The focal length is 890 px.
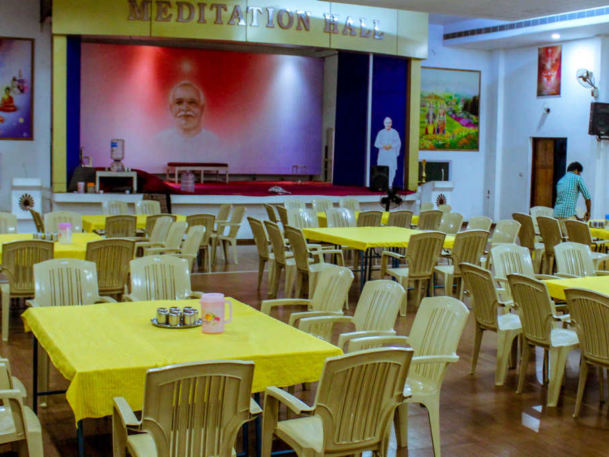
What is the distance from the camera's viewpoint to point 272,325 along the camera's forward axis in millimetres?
5059

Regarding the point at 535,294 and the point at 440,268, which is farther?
the point at 440,268

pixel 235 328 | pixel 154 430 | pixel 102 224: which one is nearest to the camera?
pixel 154 430

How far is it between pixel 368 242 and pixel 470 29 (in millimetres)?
12042

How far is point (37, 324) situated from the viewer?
5.13 metres

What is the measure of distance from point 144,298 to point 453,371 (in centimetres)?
248

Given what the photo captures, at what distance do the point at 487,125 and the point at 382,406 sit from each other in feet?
60.7

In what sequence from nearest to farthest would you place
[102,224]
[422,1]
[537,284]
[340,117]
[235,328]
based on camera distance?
1. [235,328]
2. [537,284]
3. [102,224]
4. [422,1]
5. [340,117]

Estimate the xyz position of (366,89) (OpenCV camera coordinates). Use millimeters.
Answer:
(1260, -2793, 17878)

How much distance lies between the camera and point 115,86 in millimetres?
18695

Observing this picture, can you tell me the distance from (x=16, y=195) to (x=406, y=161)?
7.39m

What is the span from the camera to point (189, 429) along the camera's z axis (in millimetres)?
3724

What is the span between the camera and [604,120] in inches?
701

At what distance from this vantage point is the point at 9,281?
792 centimetres

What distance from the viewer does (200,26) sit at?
51.3ft

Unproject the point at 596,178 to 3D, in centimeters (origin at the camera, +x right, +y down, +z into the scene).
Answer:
(623, -107, 1851)

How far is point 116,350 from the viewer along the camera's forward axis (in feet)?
14.5

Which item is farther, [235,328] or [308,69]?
[308,69]

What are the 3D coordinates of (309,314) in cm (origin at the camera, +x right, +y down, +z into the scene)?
(3, 53, 551)

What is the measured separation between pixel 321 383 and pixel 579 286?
3.23 metres

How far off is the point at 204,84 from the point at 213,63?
20.2 inches

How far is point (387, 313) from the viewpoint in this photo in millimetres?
5258

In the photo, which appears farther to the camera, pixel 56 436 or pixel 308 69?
pixel 308 69
